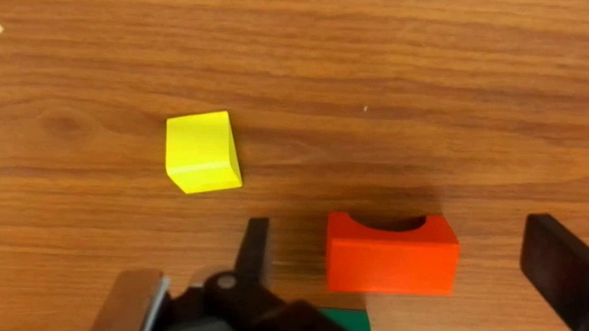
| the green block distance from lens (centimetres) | 24.9 |
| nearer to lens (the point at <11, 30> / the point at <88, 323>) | point at <11, 30> |
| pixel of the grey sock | grey sock not visible |
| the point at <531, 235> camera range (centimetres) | 15.1 |
